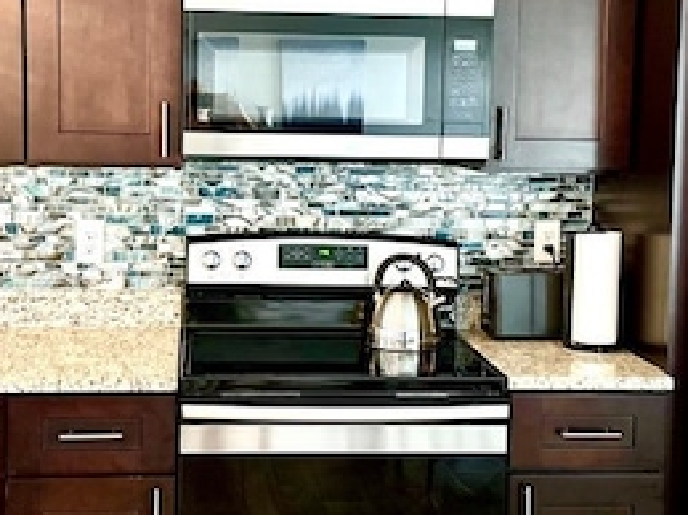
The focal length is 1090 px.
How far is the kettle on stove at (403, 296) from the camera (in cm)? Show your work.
Edges: (402, 252), (402, 353)
Actual size ≈ 24.5 cm
Size in the image = 353 - 252 = 101 px
Depth = focal length × actual size / size in the image = 1090 × 24.5 / 101 = 264.4 cm
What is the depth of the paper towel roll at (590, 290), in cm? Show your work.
Edges: (596, 229), (593, 350)
Actual size ≈ 30.2 cm
Size in the image = √((596 - 593)² + (350 - 229)²) = 121 px
Depth = focal length × actual size / size in the image = 1090 × 30.2 / 121 = 272.0 cm
